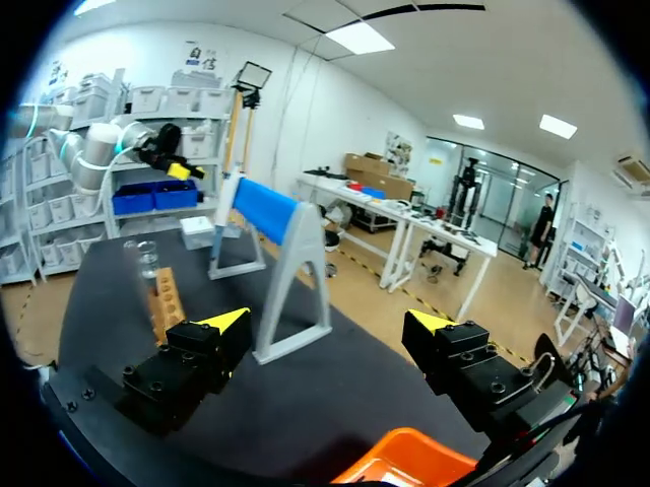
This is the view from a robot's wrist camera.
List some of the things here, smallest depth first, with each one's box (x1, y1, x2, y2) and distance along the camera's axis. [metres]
gray stand with blue roll: [208, 175, 331, 364], 0.263 m
white storage bin: [180, 216, 215, 251], 0.600 m
white storage bin: [166, 87, 197, 113], 1.171 m
blue storage bin: [154, 180, 198, 210], 1.385 m
white storage bin: [199, 88, 232, 117], 1.388 m
white storage bin: [180, 128, 214, 158], 1.407 m
cardboard box: [344, 153, 392, 175], 3.219 m
cardboard box: [347, 169, 413, 201], 3.236 m

